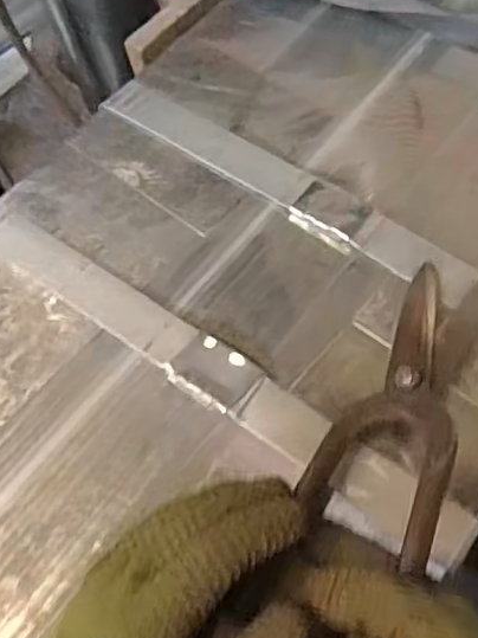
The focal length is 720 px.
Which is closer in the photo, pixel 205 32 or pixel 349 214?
pixel 349 214

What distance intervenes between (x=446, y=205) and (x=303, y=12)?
224 millimetres

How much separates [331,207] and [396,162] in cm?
6.3

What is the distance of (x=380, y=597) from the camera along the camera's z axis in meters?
0.295

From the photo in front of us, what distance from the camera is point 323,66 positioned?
561mm

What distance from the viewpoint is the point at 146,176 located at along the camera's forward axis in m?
0.537

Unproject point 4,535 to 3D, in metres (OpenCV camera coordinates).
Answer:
(-0.130, 0.122, 0.428)

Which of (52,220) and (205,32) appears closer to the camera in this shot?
(52,220)

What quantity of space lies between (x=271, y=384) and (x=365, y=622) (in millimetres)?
169

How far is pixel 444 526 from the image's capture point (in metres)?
0.387

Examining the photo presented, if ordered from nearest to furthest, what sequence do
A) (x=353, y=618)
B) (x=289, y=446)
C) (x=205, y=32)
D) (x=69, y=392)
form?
(x=353, y=618), (x=289, y=446), (x=69, y=392), (x=205, y=32)

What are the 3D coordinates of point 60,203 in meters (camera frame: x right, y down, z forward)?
(-0.123, -0.082, 0.534)

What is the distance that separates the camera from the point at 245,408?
0.433m

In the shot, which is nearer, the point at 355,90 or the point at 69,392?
the point at 69,392

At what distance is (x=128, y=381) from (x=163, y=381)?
0.023 m

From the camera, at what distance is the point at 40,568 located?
417mm

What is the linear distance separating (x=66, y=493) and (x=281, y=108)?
0.311 metres

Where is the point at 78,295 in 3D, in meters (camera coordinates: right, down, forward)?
(-0.102, -0.015, 0.492)

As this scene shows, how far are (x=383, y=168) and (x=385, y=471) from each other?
0.221 m

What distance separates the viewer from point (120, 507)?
42.5cm

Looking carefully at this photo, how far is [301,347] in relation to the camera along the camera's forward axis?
0.451 meters

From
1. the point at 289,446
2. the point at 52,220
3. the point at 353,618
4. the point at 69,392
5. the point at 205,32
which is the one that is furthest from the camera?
the point at 205,32

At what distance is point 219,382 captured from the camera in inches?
17.30
